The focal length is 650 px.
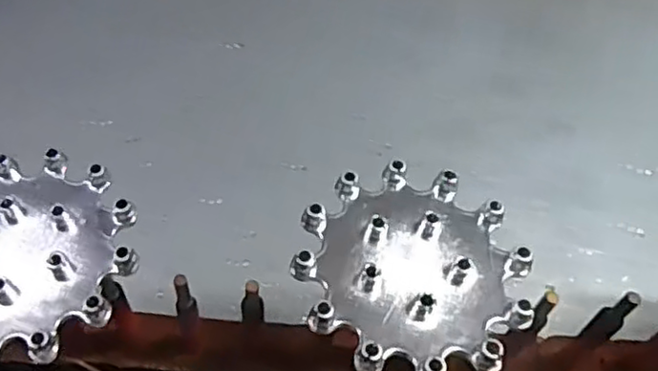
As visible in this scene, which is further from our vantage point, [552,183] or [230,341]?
[552,183]

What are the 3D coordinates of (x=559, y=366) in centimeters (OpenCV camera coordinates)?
(18.4, 14.4, 56.8)

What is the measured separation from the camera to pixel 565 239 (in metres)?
0.669

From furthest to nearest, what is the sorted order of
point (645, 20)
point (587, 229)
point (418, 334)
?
point (645, 20) > point (587, 229) > point (418, 334)

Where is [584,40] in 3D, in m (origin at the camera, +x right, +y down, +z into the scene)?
(0.317, -0.185, 0.833)

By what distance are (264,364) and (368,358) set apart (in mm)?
182

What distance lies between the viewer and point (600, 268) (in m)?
0.657

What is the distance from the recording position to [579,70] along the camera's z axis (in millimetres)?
803

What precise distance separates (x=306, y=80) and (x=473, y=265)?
1.489 ft

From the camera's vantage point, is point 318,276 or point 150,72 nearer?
point 318,276

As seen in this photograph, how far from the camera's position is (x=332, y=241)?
43.7 cm

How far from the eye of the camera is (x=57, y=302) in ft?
1.320

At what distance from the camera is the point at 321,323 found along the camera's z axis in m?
0.400

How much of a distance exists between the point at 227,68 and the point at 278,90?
0.294 feet

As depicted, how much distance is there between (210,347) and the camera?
21.17 inches

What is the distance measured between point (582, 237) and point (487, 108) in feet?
0.578

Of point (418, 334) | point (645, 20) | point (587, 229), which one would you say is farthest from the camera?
point (645, 20)

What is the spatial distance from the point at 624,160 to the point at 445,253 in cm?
38.6

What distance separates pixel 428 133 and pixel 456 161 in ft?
0.167

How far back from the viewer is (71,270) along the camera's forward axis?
1.344ft

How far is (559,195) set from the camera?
693 mm

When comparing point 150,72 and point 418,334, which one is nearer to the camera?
point 418,334

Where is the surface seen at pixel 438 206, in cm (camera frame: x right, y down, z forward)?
(7.4, 1.2, 46.3)
